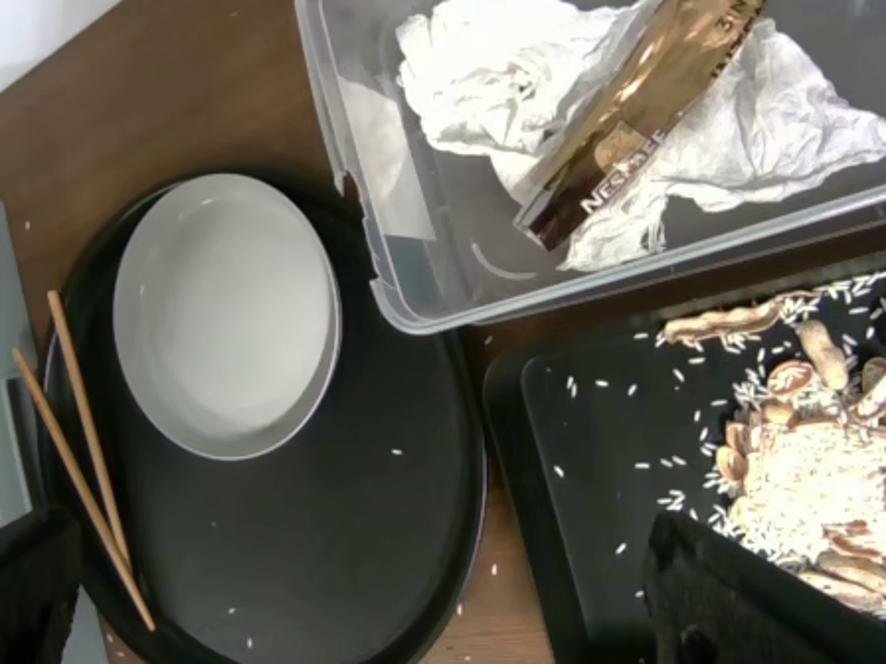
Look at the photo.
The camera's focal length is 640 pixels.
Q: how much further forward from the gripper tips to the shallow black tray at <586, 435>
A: 8.1 inches
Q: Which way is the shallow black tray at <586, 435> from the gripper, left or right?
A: right
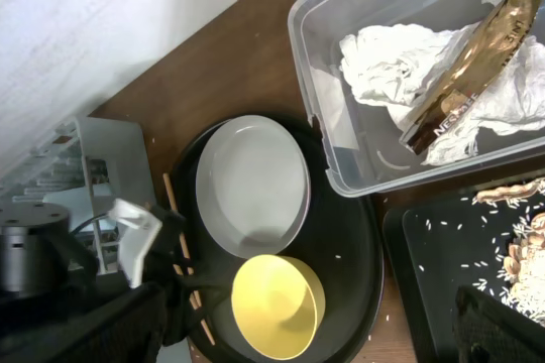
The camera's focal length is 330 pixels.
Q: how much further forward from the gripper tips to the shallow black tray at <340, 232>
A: 9.9 inches
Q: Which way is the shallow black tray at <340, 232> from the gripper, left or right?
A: right
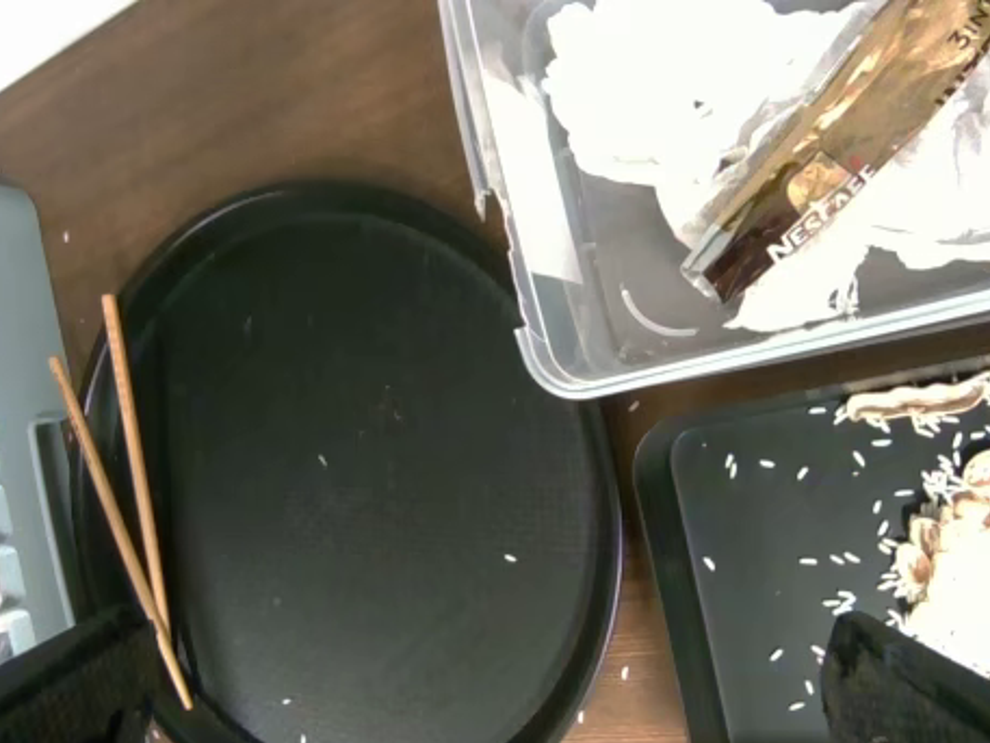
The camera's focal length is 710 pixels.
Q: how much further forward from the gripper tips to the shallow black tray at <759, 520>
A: 7.4 inches
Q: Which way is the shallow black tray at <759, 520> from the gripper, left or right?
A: right
